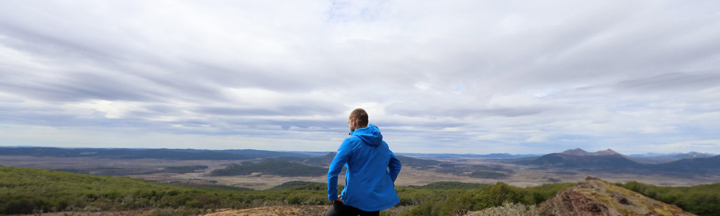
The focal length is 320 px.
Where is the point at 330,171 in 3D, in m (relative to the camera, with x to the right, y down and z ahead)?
(-0.35, 0.79, 3.83)

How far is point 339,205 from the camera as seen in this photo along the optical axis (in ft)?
13.5

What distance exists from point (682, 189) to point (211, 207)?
73.3 ft

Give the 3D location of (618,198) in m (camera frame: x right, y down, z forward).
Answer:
(6.91, 2.47, 8.60)

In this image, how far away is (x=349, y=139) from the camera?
4.05 m

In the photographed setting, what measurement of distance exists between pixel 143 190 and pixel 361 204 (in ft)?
95.4

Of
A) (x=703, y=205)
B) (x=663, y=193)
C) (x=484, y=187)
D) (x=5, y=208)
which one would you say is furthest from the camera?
(x=5, y=208)

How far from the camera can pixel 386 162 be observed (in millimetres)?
4330

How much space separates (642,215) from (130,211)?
2337 cm

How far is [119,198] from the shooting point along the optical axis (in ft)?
76.7

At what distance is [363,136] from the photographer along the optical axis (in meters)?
4.06

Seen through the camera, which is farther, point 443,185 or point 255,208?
point 443,185

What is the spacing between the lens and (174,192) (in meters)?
24.6

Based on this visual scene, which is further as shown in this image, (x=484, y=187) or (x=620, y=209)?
(x=484, y=187)

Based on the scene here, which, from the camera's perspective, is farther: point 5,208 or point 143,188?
point 143,188

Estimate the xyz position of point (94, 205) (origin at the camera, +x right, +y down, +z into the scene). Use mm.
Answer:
(-16602, 6248, 20026)

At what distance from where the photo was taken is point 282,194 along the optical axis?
27.4 m

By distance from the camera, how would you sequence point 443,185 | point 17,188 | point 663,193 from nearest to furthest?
point 663,193 → point 17,188 → point 443,185

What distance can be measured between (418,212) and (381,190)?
23.1 feet

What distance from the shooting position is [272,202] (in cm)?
2306

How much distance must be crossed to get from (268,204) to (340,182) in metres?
56.8

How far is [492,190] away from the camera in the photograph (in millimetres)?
10647

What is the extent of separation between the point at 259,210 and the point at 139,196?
547 inches
